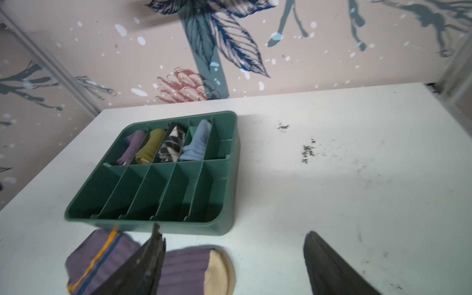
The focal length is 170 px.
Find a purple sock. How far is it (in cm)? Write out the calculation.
Location: (136, 137)
Edge pixels: (121, 164), (138, 130)
Size in the image = sqrt((138 - 121)**2 + (164 - 130)**2) = 38 px
Real size ~ 8.7 cm
Distance from the camera = focal length * real size / size in the image = 170 * 8.7 / 38 = 38.9 cm
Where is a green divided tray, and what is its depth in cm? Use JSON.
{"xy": [181, 195], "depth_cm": 34.4}
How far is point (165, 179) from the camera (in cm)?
38.6
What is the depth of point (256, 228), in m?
0.29
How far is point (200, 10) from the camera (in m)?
0.43
